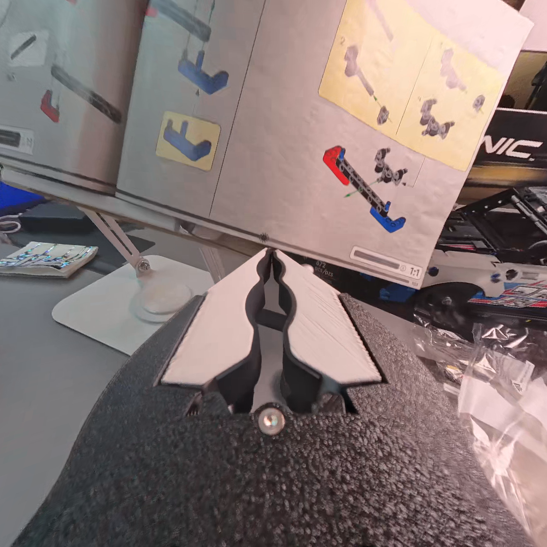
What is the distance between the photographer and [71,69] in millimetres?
153

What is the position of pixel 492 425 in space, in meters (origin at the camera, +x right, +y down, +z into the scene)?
(0.192, 0.133, 0.201)

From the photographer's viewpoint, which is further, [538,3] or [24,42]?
[538,3]

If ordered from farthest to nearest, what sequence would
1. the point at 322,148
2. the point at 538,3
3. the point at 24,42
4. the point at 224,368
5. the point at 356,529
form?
the point at 538,3 > the point at 24,42 > the point at 322,148 > the point at 224,368 > the point at 356,529

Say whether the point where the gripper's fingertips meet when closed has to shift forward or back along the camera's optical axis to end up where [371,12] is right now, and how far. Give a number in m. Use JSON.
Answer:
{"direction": "back", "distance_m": 0.024}

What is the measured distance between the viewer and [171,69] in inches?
5.38

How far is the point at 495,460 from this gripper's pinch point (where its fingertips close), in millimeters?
242

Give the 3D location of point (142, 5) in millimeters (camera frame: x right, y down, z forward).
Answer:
(-84, -172, 147)

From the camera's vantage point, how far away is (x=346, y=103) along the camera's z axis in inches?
5.39

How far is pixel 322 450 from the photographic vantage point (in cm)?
4.7

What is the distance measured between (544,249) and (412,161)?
20.7cm

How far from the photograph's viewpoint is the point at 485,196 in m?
0.233

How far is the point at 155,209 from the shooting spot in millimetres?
152

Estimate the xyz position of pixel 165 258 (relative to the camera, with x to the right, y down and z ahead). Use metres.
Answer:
(-0.187, -0.025, 0.396)

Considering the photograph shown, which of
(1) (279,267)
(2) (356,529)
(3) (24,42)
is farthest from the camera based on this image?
(3) (24,42)

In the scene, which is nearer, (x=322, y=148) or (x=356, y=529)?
(x=356, y=529)

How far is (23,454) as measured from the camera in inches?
6.78

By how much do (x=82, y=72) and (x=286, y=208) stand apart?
163 mm

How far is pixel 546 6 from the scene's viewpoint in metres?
0.193

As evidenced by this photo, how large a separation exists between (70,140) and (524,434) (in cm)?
41.7

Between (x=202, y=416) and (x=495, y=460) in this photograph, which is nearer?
(x=202, y=416)

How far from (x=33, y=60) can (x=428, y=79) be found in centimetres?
27.1

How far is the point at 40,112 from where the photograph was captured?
0.166m

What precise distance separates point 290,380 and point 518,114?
29.6 centimetres

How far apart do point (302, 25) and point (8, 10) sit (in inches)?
9.25

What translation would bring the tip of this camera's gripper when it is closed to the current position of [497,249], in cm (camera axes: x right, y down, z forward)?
(24.2, -1.2, 9.5)

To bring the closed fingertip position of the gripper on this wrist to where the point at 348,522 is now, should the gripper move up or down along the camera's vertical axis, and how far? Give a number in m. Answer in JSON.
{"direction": "down", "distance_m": 0.056}
